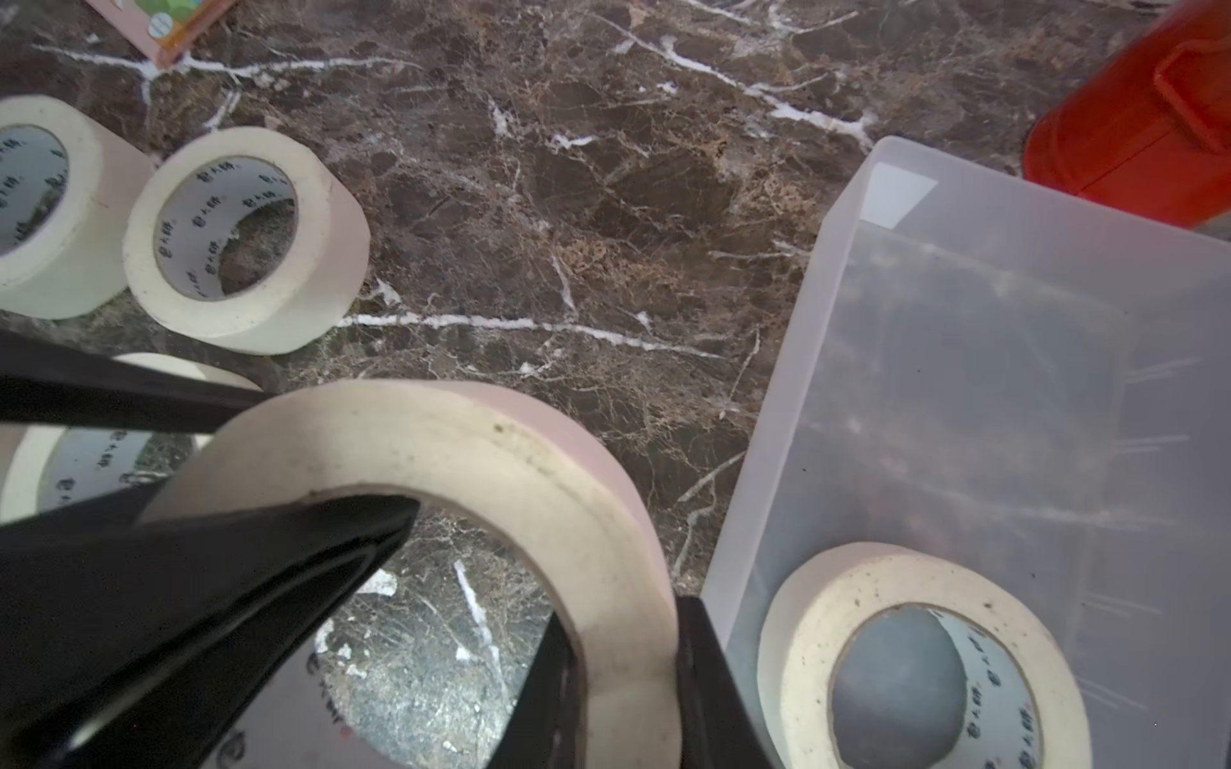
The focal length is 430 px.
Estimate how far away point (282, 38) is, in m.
0.30
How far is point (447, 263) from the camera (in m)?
0.26
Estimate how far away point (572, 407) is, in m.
0.24
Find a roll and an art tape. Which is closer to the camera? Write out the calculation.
Roll: at (241, 169), depth: about 24.6 cm
Art tape: at (1028, 727), depth: about 16.7 cm
Comparison: 16.7 < 24.6
Closer to the camera: art tape
